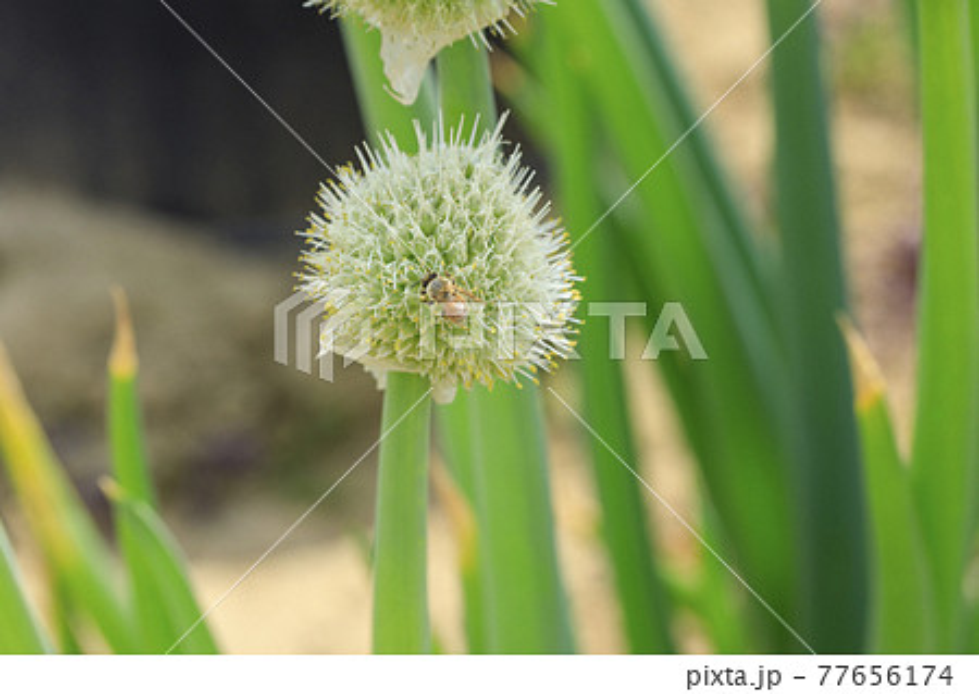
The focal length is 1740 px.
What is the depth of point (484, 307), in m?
0.348
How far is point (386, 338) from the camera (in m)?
0.351
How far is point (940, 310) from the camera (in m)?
0.490
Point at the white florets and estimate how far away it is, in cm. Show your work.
Location: (444, 244)
Endpoints: (318, 201), (573, 331)
Span in pixels = √((573 - 318)² + (331 - 201)²) = 286 px
True span ≈ 5.8 cm
Depth = focal length × true span / span in pixels = 1740 × 5.8 / 286 = 35.3 cm
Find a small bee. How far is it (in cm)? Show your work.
Location: (447, 296)
Endpoints: (425, 277), (466, 316)
Span in pixels = √((466 - 425)² + (316 - 277)²) = 57 px
True span ≈ 1.1 cm
Depth = focal length × true span / span in pixels = 1740 × 1.1 / 57 = 33.6 cm
